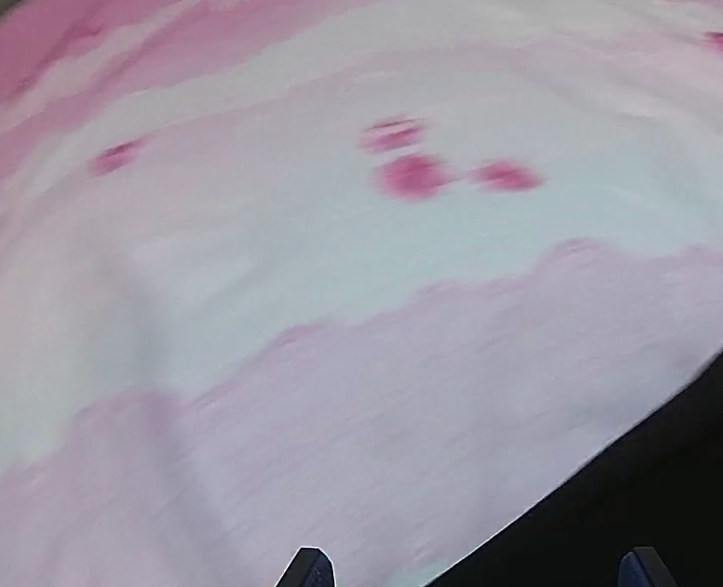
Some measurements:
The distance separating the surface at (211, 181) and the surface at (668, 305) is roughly 0.294 meters.
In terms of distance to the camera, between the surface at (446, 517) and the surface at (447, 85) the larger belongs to the surface at (447, 85).
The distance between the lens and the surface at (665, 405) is 0.193 meters.
